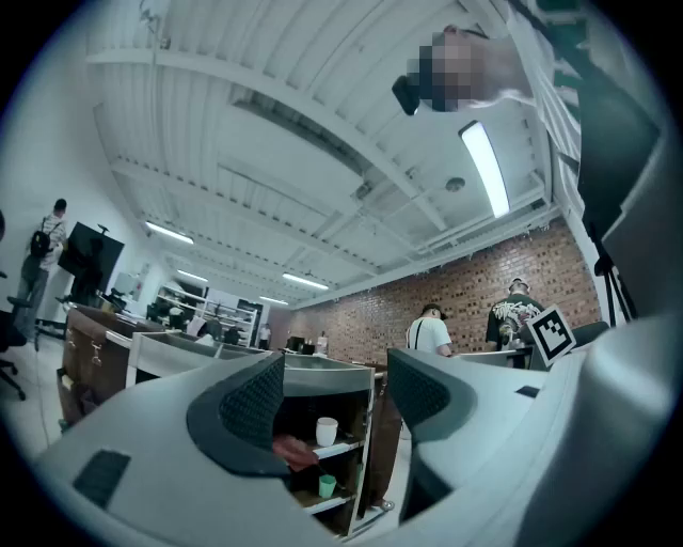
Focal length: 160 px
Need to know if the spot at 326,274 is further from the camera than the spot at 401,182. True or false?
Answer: True
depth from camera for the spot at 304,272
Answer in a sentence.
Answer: In camera coordinates, the spot at 304,272 has a depth of 15.0 ft.
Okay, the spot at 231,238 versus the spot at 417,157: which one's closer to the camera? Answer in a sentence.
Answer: Measured from the camera, the closer of the spot at 231,238 and the spot at 417,157 is the spot at 417,157.
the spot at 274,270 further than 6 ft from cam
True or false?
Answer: True
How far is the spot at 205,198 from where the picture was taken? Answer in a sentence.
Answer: In this image, the depth of the spot at 205,198 is roughly 6.5 ft.
